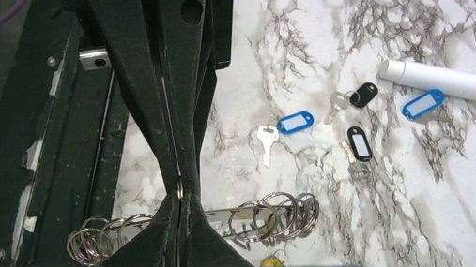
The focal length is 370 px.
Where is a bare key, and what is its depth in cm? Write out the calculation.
Pixel: (267, 133)
Opposite edges: (268, 126), (268, 167)
Apparent size = 167 - 126 = 41 px
Actual size ~ 5.1 cm
Distance from the camera = focal length * actual size / apparent size = 370 * 5.1 / 41 = 46.0 cm
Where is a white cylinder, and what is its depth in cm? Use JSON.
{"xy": [468, 86], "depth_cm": 46.1}
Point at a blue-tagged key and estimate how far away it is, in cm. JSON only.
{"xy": [292, 124], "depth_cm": 45.2}
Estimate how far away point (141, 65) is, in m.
0.139
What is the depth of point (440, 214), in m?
0.422
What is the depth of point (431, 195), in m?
0.431
